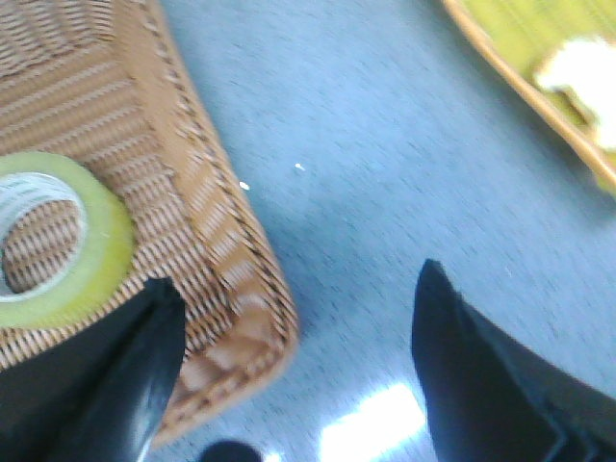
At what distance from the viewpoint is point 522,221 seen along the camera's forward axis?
1.192ft

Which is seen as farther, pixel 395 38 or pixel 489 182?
pixel 395 38

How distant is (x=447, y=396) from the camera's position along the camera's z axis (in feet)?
0.319

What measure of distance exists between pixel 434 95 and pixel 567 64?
0.319 feet

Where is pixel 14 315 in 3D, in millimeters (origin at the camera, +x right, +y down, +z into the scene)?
(-172, 62, 279)

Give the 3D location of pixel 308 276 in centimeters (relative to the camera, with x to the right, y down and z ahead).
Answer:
(0.0, 5.0, 34.9)

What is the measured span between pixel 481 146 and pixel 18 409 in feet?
1.224

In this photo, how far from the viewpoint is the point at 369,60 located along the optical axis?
406mm

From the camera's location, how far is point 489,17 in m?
0.407

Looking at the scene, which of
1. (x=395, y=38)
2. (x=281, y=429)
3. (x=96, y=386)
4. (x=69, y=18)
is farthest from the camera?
(x=395, y=38)

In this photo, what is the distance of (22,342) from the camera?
0.324 meters

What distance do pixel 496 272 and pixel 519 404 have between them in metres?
0.298

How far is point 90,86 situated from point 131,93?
3.3 cm

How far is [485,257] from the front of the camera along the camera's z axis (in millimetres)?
355

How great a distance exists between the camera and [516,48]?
39.0cm

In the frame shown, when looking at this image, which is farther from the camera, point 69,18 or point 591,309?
point 69,18

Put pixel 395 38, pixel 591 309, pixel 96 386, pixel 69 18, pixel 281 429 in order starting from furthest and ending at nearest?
pixel 395 38, pixel 69 18, pixel 591 309, pixel 281 429, pixel 96 386

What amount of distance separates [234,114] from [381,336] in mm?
210

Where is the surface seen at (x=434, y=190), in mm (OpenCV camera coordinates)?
(99, -15, 370)

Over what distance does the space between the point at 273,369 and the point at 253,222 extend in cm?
8.7

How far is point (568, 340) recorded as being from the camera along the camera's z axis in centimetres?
33.8

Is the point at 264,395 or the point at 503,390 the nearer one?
the point at 503,390

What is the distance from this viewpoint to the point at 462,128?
0.387 metres
